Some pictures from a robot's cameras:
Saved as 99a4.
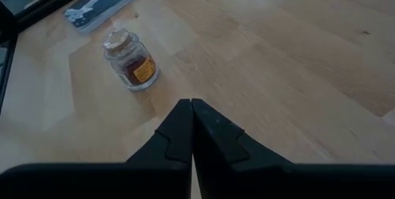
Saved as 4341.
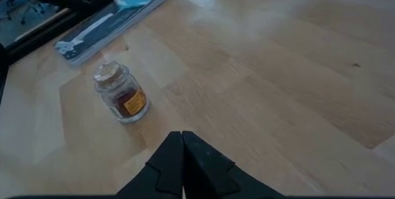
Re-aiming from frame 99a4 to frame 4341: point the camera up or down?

up

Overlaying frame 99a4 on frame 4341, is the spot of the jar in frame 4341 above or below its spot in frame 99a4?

below

